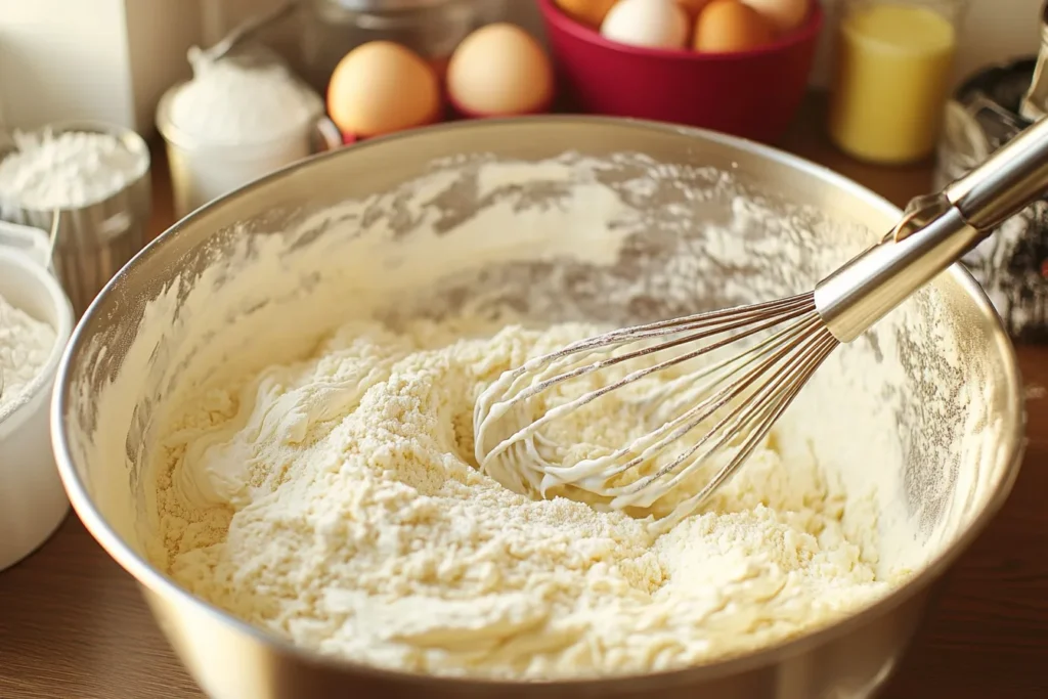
| gripper opening for the whisk wire loop (inches) | 2.7 |
| depth to the whisk wire loop (inches) | 25.1 |
| camera range to the brown egg at pixel (383,90) (inches) | 27.3 |
| the mixing bowl rim at pixel (689,671) estimated length (inches) | 11.1 |
| the white ceramic canister at pixel (233,159) depth estimate (inches) | 27.2 |
| the white jar with flour at pixel (237,126) span across (inches) | 2.7 |
